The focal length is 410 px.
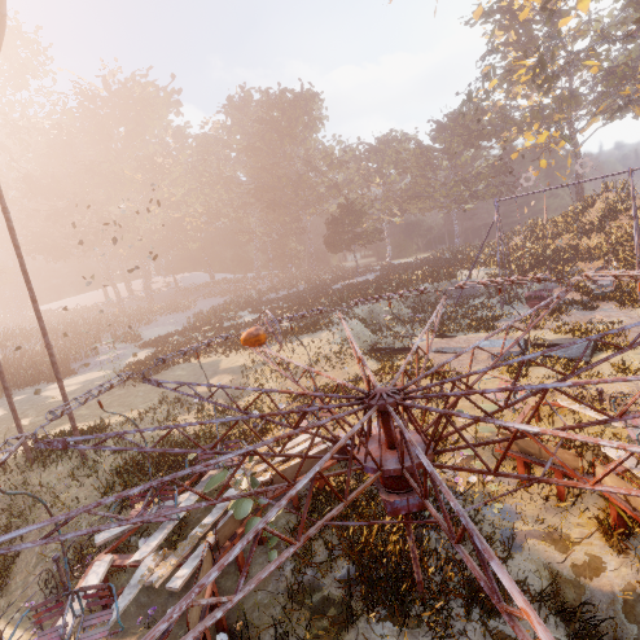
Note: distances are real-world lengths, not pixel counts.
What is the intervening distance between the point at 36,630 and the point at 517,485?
9.50 meters

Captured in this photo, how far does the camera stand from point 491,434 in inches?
427

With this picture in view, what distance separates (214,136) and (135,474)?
252 ft

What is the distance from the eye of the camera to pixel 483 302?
2687cm

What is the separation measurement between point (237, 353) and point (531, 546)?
1798cm

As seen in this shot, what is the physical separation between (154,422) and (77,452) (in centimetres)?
263

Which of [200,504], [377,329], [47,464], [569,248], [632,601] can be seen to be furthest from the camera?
[569,248]

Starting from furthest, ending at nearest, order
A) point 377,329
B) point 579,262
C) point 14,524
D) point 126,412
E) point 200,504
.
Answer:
1. point 579,262
2. point 377,329
3. point 126,412
4. point 14,524
5. point 200,504

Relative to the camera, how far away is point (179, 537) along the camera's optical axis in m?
9.09

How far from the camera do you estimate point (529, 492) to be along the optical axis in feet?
27.2

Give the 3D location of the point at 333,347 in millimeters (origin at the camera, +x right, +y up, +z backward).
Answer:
(605, -1323, -20305)

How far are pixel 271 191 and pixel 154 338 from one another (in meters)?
31.1

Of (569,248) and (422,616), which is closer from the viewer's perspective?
(422,616)

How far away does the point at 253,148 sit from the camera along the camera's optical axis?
194ft

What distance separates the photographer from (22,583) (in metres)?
9.15

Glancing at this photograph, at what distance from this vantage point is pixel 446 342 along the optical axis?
20400 mm

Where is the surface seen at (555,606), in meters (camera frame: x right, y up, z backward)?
(3.38, -4.14, -6.30)

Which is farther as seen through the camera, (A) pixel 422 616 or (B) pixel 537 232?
(B) pixel 537 232

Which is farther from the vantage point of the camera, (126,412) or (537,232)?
(537,232)

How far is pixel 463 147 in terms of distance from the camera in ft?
187

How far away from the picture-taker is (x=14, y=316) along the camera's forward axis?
237ft

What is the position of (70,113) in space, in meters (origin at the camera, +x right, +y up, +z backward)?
(-33.65, 27.89, -53.37)

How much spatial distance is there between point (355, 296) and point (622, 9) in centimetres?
4341
